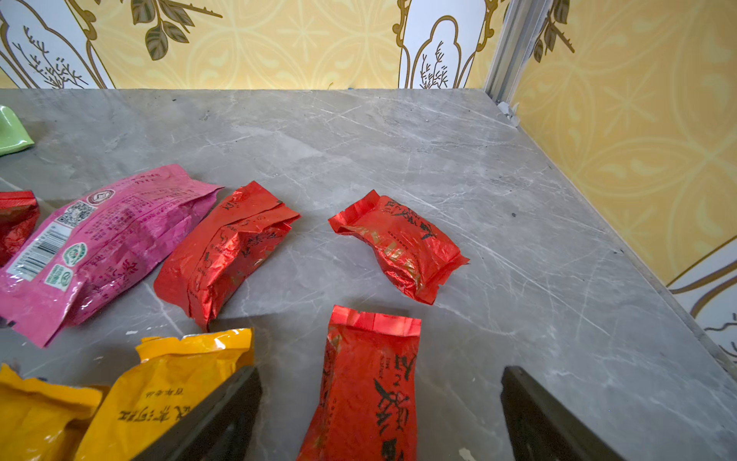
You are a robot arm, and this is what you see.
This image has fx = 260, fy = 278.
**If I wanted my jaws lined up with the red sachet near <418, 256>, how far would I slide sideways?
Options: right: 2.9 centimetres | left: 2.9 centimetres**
right: 2.9 centimetres

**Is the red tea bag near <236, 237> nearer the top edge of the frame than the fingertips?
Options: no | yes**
yes

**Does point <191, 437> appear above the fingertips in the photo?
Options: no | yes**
no

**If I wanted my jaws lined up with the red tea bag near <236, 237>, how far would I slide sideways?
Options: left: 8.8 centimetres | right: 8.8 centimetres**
left: 8.8 centimetres

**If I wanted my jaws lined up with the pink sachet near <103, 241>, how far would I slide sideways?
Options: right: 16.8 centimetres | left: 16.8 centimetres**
left: 16.8 centimetres

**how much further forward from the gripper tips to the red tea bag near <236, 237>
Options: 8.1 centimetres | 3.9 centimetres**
8.1 centimetres

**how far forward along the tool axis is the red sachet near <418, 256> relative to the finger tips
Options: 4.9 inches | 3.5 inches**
3.5 inches

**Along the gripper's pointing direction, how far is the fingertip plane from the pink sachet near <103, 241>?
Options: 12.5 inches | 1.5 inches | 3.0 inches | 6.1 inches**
3.0 inches

